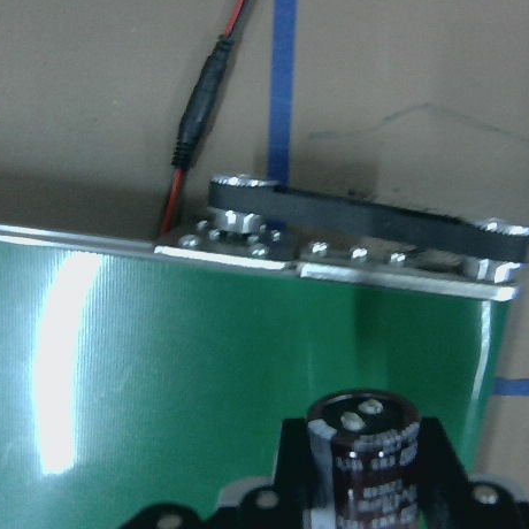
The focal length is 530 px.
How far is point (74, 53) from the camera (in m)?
0.225
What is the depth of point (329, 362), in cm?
18.3
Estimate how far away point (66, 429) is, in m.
0.188
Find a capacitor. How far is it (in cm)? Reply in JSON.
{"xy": [361, 430], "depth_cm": 12.4}
